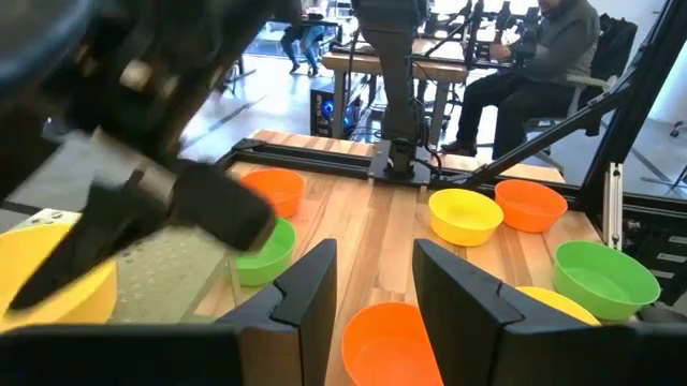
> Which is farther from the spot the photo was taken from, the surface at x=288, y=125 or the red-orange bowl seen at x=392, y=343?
surface at x=288, y=125
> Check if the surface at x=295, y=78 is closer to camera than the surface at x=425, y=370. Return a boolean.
false
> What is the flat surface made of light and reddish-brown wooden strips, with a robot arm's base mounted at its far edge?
A wooden tabletop
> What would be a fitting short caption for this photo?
Robot gripper above a table of colorful bowls
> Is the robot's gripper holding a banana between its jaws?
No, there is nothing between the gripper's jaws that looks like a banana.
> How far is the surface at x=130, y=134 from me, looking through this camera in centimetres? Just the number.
15
